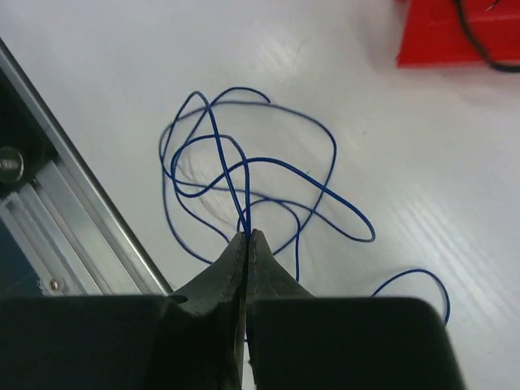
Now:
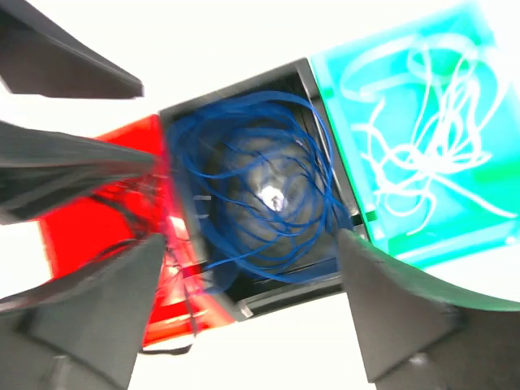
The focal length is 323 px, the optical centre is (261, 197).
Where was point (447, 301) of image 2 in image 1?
on the gripper
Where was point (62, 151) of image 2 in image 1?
moved
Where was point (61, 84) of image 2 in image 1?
out of view
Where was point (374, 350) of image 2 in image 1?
on the gripper
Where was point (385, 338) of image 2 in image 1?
on the gripper
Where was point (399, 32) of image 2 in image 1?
out of view
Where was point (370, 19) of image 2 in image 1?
out of view
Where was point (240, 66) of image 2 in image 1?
out of view
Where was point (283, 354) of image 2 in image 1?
out of view
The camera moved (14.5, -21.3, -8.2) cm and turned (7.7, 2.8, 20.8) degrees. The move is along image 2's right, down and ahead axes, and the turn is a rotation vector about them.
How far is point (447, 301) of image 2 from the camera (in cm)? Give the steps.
Same point in image 1: it moves with the camera, so can't triangulate
Depth: about 6.8 cm
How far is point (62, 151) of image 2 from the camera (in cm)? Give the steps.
Same point in image 1: it moved, so can't triangulate
Depth: about 13.2 cm
